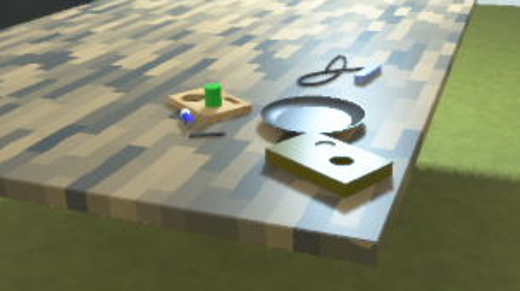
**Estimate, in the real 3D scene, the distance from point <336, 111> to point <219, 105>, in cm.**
18

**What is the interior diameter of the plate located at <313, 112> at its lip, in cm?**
16

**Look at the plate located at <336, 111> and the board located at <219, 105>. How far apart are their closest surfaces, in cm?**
3

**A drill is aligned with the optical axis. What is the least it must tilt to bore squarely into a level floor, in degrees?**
67

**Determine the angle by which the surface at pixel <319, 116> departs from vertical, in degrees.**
90

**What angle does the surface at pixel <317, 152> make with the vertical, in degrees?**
87

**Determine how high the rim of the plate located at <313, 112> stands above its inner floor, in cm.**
1

